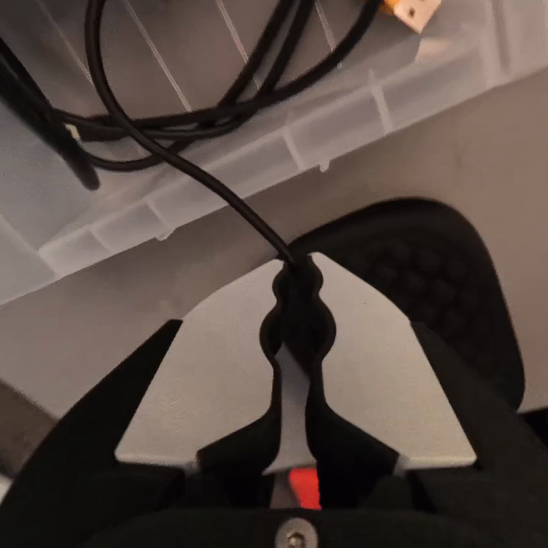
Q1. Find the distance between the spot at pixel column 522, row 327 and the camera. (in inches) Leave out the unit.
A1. 8.2

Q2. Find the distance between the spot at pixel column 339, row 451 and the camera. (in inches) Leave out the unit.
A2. 2.7

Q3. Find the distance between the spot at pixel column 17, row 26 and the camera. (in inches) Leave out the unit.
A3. 6.7

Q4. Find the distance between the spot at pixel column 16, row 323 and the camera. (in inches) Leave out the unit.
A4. 11.1

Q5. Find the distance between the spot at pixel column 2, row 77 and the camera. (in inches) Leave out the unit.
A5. 5.5

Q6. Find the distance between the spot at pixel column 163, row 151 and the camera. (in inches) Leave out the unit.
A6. 5.5

